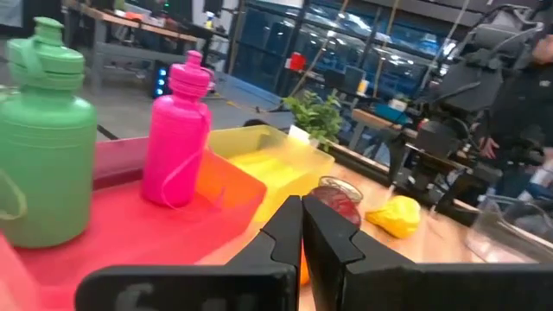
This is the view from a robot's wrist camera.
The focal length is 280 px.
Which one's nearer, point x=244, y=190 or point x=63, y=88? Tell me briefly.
Point x=63, y=88, it seems.
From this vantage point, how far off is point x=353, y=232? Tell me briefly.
Somewhere near 0.073 meters.
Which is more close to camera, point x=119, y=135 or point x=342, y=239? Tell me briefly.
Should be point x=342, y=239.
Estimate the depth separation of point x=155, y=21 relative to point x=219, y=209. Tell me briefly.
2.857 meters more distance.
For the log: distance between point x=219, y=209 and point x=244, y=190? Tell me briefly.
About 0.053 meters.
